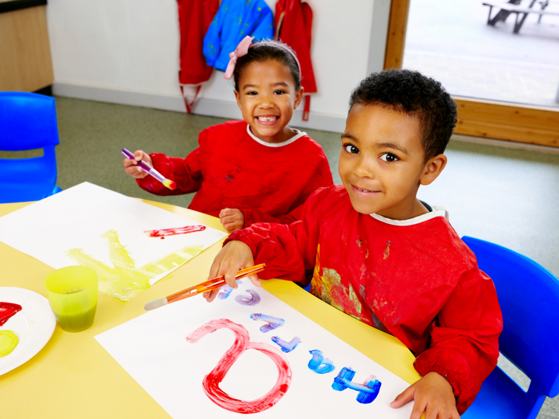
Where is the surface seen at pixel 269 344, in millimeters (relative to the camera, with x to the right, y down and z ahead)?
(-15, 204, 732)

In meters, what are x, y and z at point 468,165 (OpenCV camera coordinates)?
(1.13, -0.27, 2.89)

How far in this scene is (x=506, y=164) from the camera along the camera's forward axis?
2.91m

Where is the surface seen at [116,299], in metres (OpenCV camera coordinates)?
(-0.27, 0.15, 0.81)

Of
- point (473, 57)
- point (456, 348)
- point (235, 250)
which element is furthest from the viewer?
point (473, 57)

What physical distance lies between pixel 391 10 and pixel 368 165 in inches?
97.8

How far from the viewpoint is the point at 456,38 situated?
10.1 feet

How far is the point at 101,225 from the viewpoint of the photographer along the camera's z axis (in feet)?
3.38

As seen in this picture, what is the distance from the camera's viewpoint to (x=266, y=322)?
777 millimetres

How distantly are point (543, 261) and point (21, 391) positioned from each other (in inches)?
78.4

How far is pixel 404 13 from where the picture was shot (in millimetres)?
2954

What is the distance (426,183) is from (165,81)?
2.97 m

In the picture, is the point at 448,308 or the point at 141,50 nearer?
the point at 448,308

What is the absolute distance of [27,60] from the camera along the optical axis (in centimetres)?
342

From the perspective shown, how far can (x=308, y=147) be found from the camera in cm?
135

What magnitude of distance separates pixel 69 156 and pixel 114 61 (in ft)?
3.48

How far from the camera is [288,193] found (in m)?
1.33

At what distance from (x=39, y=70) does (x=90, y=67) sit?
14.2 inches

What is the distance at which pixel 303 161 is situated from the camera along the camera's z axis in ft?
4.36

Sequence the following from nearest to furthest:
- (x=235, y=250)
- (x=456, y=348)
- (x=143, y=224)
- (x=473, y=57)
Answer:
(x=456, y=348) < (x=235, y=250) < (x=143, y=224) < (x=473, y=57)

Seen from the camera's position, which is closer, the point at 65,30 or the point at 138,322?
the point at 138,322

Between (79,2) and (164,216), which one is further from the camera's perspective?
(79,2)

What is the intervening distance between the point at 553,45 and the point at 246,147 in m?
2.48
